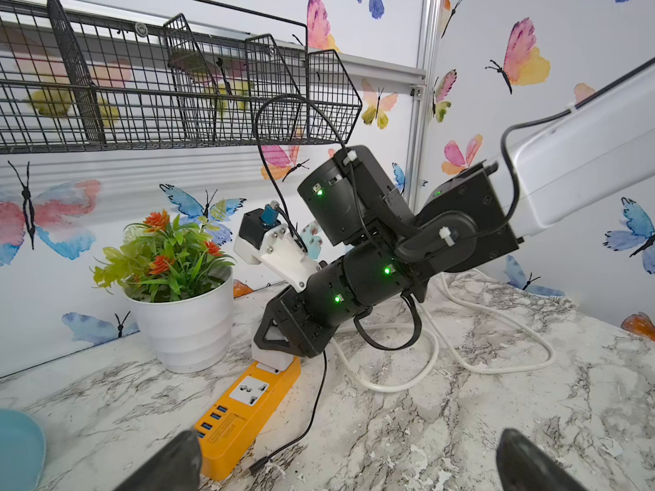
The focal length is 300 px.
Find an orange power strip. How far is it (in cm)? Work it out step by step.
Location: (228, 428)
Edge pixels: (223, 395), (264, 425)
Size in the image = sqrt((264 - 223)^2 + (425 - 395)^2) = 51 px
Actual size: about 5.4 cm
Distance from the camera = focal length * actual size / size in the image = 300 * 5.4 / 51 = 31.8 cm
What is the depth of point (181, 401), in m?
0.361
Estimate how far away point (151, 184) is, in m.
0.460
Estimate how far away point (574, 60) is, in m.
0.538
